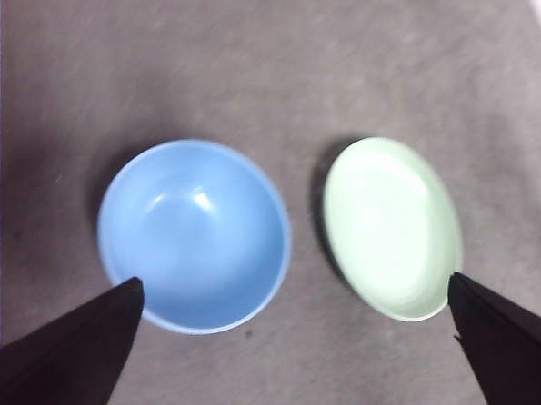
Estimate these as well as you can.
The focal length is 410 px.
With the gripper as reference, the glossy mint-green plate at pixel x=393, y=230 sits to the right.
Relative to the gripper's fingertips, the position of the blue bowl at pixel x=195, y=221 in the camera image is higher.
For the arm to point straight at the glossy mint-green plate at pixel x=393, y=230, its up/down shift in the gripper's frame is 137 mm down.
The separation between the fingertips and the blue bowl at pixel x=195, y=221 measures 237 mm.
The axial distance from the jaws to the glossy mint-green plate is 314 mm.
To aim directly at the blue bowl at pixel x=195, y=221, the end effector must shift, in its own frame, down.
